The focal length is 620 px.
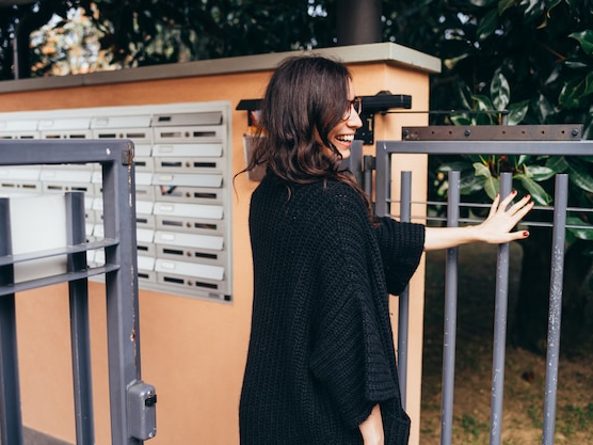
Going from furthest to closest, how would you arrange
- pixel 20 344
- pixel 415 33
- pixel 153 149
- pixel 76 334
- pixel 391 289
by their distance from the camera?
1. pixel 415 33
2. pixel 20 344
3. pixel 153 149
4. pixel 391 289
5. pixel 76 334

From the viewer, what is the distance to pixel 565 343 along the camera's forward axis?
5448 millimetres

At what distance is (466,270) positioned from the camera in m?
9.26

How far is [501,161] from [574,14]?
0.91 m

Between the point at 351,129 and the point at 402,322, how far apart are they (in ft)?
3.02

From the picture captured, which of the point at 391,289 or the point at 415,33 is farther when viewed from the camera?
the point at 415,33

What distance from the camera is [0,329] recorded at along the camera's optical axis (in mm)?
1515

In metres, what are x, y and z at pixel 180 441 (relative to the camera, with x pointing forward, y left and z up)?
(3.20, 0.60, -1.14)

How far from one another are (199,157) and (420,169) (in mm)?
1029

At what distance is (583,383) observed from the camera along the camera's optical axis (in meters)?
4.80

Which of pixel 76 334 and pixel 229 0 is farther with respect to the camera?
pixel 229 0

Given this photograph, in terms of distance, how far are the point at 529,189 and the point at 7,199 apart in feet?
6.12

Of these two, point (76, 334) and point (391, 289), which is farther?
point (391, 289)

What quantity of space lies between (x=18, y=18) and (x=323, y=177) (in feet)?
15.9

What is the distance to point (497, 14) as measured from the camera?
2982mm

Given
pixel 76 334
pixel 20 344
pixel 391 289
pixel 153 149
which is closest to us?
pixel 76 334

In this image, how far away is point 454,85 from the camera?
3.12 meters

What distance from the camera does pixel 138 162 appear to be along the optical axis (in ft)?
10.3

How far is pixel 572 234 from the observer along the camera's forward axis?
9.17ft

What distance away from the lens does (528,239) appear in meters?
4.97

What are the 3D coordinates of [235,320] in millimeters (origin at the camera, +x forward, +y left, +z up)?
(2958, 295, -471)

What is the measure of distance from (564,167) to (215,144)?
1524mm

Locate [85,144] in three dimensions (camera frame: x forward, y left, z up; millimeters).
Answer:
(1579, 542, 200)
